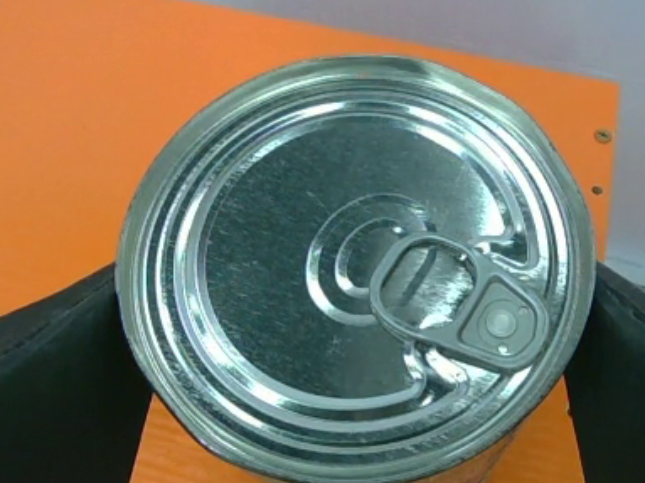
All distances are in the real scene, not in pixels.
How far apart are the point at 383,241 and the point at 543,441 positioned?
157 mm

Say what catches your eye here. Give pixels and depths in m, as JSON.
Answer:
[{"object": "wide silver-topped can", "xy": [357, 265], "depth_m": 0.114}]

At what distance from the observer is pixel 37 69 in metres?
0.345

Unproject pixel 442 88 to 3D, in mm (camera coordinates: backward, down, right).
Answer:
(-123, -30, 23)

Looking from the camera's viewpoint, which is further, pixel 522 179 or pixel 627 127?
pixel 627 127

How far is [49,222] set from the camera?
29.8cm

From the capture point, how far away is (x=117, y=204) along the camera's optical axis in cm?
30.1

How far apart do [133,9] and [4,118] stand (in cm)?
9.2

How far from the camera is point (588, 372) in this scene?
4.62 inches

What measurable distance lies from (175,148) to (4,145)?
0.759 feet

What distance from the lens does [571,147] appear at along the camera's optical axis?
0.297m

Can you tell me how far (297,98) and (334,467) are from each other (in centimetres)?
6.7

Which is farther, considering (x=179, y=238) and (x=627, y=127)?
(x=627, y=127)

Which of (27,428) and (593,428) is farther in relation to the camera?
(593,428)

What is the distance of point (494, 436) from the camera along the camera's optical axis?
100 millimetres

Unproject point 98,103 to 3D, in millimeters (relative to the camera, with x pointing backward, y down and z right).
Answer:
(-330, -69, -110)

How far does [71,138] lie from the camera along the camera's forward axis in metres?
0.320

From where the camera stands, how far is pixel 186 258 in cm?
11.7
